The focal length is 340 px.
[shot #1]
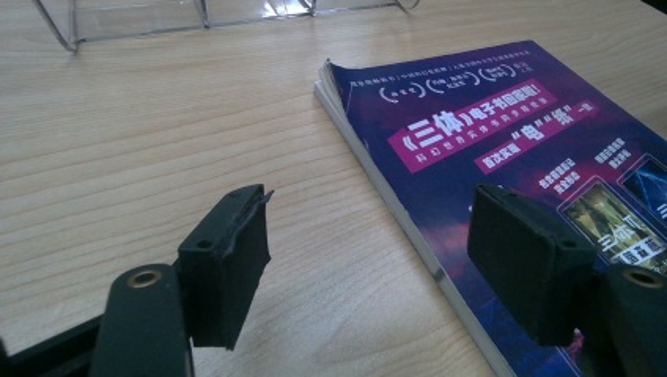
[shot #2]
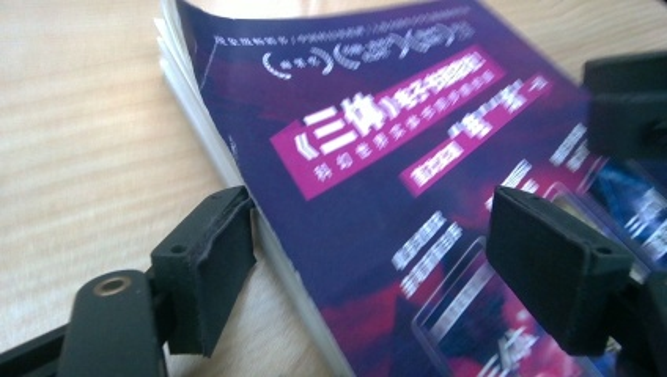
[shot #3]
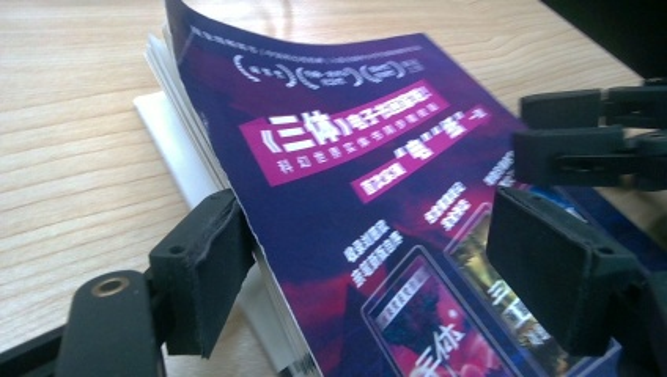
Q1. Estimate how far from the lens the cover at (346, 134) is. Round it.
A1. 0.15 m

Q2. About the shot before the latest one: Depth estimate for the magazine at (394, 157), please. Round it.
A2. 0.11 m

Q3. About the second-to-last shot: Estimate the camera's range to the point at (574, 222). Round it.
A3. 0.07 m

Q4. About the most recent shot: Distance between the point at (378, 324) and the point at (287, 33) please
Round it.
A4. 0.18 m

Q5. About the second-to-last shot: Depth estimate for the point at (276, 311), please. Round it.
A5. 0.10 m

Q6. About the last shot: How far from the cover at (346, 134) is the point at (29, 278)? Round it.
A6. 0.12 m

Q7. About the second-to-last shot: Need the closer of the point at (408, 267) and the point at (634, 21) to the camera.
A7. the point at (408, 267)

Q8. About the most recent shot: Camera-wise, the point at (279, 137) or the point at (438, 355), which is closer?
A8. the point at (438, 355)

